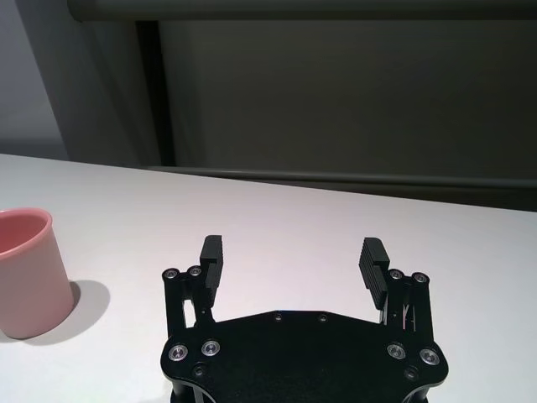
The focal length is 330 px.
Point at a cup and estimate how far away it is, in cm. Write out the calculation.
Location: (36, 294)
Opposite edges: (36, 208), (36, 335)
Size in pixels = 335 - 208 = 127 px
Real size ≈ 10.3 cm
Depth = focal length · real size / size in pixels = 330 · 10.3 / 127 = 26.8 cm
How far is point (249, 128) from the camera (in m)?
0.93
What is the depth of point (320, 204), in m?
0.44
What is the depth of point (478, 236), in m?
0.38
